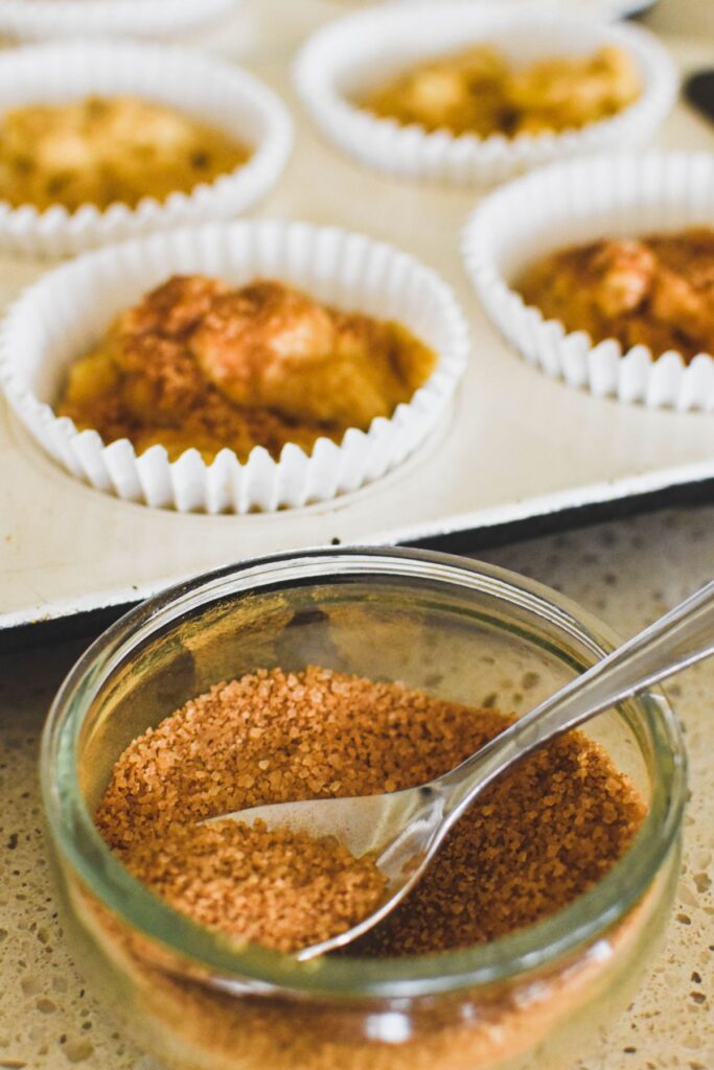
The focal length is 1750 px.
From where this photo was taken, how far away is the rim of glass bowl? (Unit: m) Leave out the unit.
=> 0.220
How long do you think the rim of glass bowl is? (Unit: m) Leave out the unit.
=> 0.086
